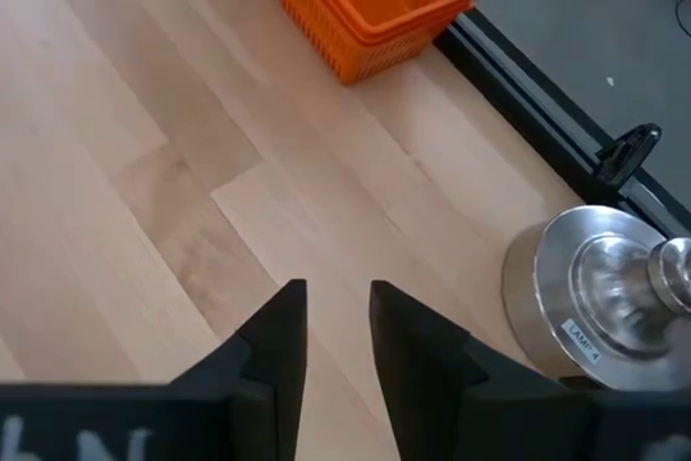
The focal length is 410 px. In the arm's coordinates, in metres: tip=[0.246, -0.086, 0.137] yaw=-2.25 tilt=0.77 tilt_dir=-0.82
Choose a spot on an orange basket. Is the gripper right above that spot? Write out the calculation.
Orange basket: pixel (366, 33)
Going straight down, the gripper lands at: (280, 359)
Error right in the picture ~ 0.046 m
Error up in the picture ~ 0.201 m
Picture right, in the arm's axes = (cos(yaw), sin(yaw)) = (cos(-2.25), sin(-2.25)) = (-0.628, -0.778)
Picture up, in the arm's axes = (-sin(yaw), cos(yaw)) = (0.778, -0.628)
Move = error right * picture right + error up * picture up = 0.046 * (-0.628, -0.778) + 0.201 * (0.778, -0.628) = (0.127, -0.162) m
New position = tip + move = (0.246, -0.086) + (0.127, -0.162) = (0.373, -0.248) m
Distance to move = sqrt(0.127**2 + (-0.162)**2) = 0.206 m
Lined up (within 0.02 m)? 0.206 >= 0.02, so no
